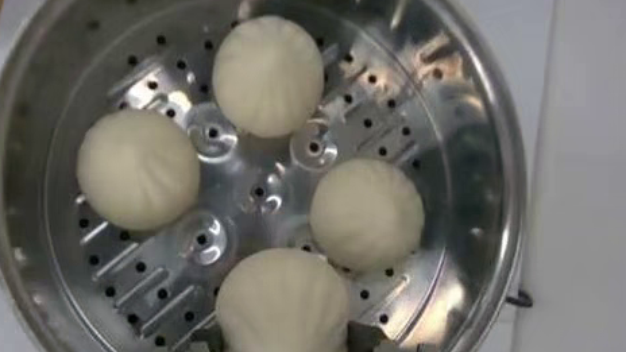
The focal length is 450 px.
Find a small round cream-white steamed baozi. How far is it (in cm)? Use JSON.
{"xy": [282, 314], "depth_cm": 22.9}
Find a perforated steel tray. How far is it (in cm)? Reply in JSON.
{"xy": [169, 254], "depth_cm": 29.8}
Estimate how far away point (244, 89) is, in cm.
26.9
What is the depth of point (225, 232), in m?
0.302
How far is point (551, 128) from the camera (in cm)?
49.9
